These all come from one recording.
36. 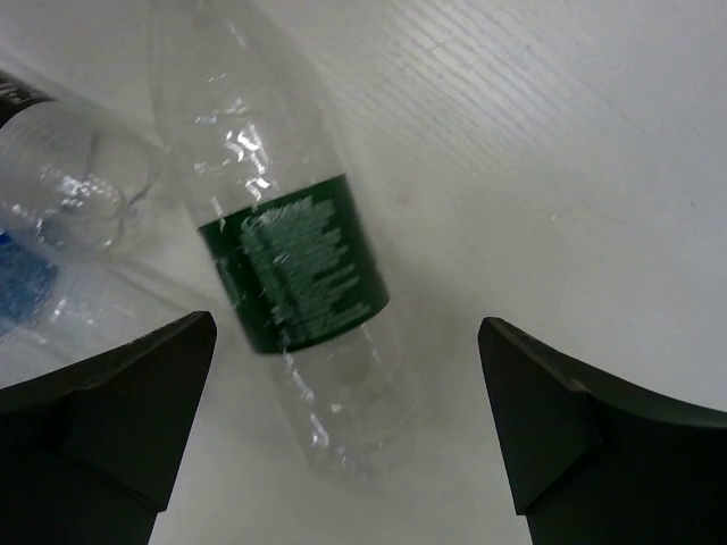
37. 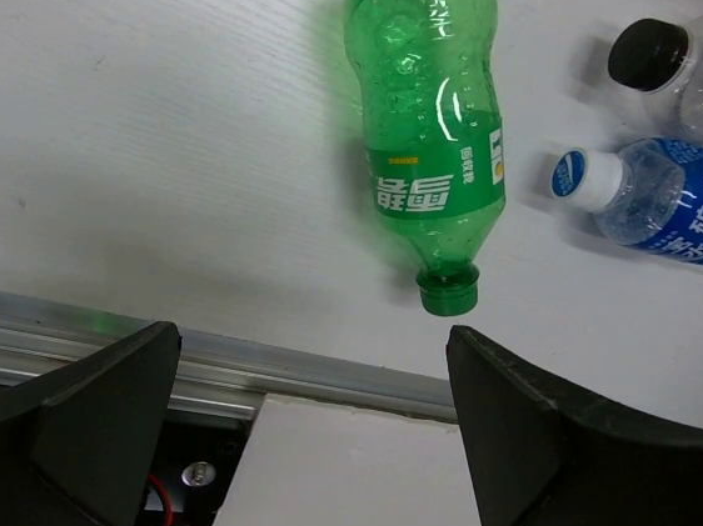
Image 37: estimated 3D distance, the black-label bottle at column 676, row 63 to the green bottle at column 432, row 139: 13.2cm
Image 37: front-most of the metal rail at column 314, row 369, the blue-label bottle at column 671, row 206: The blue-label bottle
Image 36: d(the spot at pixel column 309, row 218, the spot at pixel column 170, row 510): 21.8cm
